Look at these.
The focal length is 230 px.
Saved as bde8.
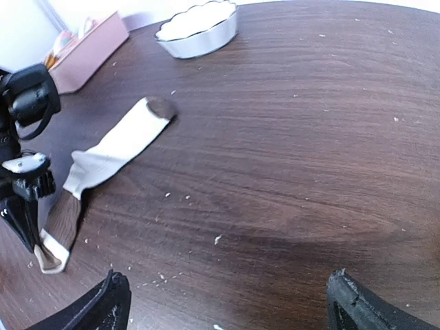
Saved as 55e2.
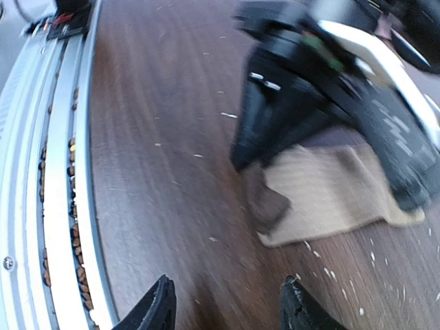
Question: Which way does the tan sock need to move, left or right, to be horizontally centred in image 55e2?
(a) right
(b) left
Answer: b

